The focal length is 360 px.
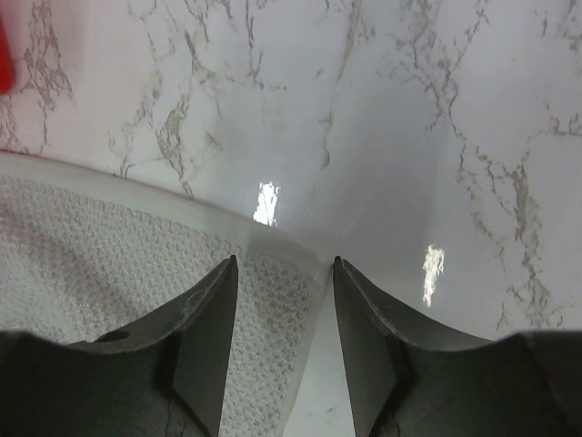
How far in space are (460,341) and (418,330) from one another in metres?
0.012

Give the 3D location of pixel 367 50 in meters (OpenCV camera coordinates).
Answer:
(0.031, -0.067, 0.139)

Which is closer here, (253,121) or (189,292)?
(189,292)

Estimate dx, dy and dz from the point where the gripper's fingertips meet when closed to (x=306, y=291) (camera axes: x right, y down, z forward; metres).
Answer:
(0.010, 0.011, 0.009)

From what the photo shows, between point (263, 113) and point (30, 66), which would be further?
point (30, 66)

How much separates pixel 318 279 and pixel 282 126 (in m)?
0.068

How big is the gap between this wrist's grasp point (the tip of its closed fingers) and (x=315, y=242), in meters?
0.018

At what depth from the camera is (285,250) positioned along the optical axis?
0.158 meters

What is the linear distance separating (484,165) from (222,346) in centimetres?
11.6

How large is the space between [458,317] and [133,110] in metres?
0.172

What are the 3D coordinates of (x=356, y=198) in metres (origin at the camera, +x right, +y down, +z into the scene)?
(0.028, -0.008, 0.148)

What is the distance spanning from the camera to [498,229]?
13.6 centimetres

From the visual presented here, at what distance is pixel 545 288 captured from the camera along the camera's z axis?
0.134 metres

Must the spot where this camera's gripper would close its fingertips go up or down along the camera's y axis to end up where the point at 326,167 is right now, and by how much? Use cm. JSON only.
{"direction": "up", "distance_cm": 4.3}

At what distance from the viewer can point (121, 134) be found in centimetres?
17.1

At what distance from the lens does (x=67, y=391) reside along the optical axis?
42 mm

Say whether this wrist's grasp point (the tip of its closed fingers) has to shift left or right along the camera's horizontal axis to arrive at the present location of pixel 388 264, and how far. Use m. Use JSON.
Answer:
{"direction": "right", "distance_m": 0.043}

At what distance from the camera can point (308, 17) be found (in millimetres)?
143

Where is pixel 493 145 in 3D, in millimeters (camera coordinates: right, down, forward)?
(77, -28, 133)

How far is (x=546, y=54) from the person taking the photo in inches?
4.92

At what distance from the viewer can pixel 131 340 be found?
0.071m

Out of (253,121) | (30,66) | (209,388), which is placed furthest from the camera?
(30,66)

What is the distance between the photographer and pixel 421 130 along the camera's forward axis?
0.138 meters

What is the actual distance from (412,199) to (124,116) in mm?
138

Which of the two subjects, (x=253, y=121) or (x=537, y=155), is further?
(x=253, y=121)

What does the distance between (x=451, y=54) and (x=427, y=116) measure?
0.079ft

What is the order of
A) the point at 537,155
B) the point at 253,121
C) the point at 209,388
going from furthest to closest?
the point at 253,121 → the point at 537,155 → the point at 209,388
